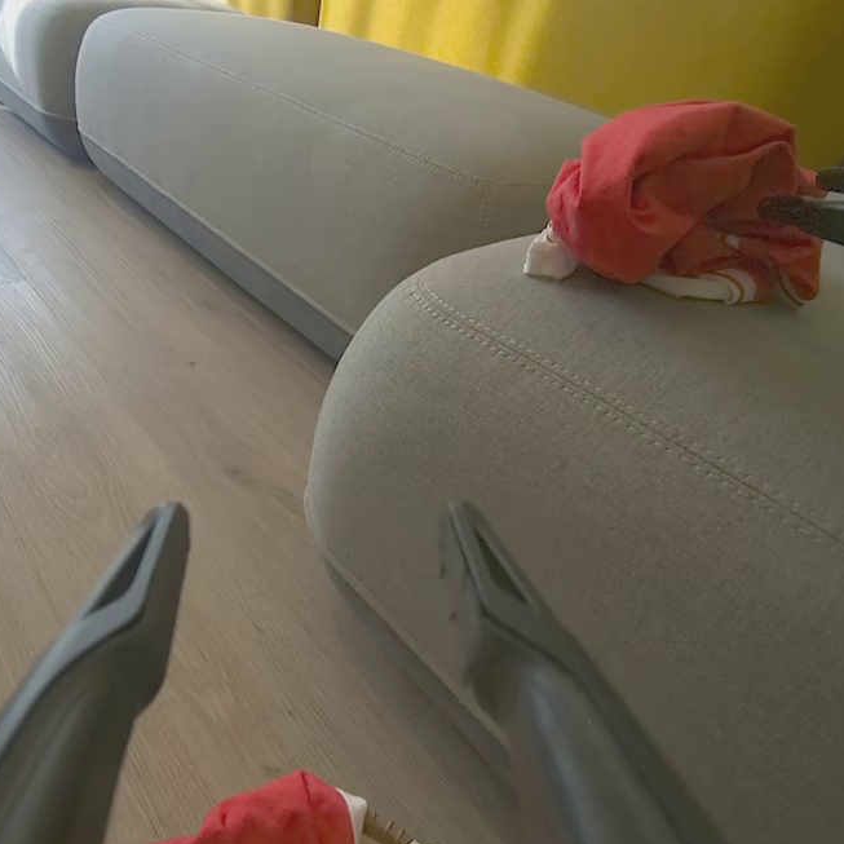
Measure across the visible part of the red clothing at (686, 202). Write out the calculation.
Physical span ≈ 9.4 cm
Opposite edges: (678, 276), (698, 101)
Apparent span = √((698 − 678)² + (276 − 101)²) = 176 px
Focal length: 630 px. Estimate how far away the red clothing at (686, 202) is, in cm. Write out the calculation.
Depth = focal length × physical span ÷ apparent span = 630 × 9.4 ÷ 176 = 33.6 cm
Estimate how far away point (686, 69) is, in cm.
93.3
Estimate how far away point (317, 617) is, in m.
0.60
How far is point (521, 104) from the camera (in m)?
0.87
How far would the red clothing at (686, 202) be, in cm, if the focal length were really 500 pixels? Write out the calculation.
Depth = focal length × physical span ÷ apparent span = 500 × 9.4 ÷ 176 = 26.7 cm
